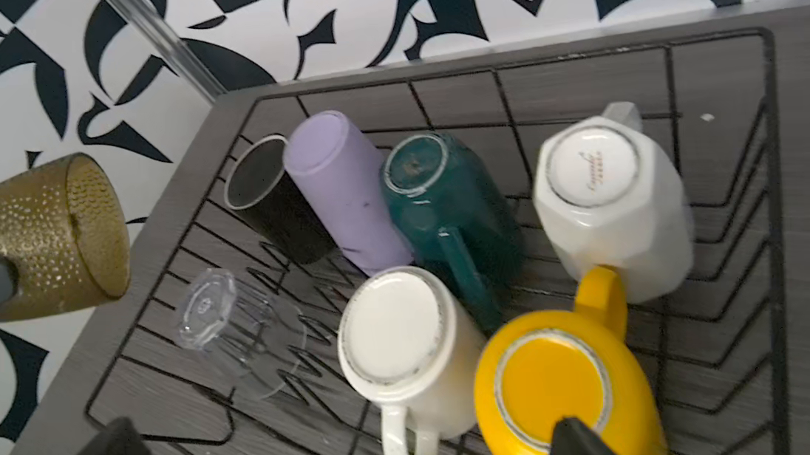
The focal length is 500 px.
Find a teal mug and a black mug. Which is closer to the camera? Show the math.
Teal mug: at (449, 210), depth ~ 32.6 cm
Black mug: at (267, 201), depth ~ 44.1 cm
Depths: 32.6 < 44.1
Answer: teal mug
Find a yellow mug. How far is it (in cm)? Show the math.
Position in the image: (558, 367)
Edge pixels: (478, 422), (645, 376)
Span in pixels = sqrt((645 - 478)**2 + (422 - 376)**2) = 173 px
True span ~ 7.8 cm
Depth = focal length * true span / span in pixels = 500 * 7.8 / 173 = 22.5 cm
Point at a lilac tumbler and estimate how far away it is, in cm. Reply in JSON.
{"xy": [331, 158], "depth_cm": 36.6}
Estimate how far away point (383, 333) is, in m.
0.32
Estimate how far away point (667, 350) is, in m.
0.32
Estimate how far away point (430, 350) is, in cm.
29.0
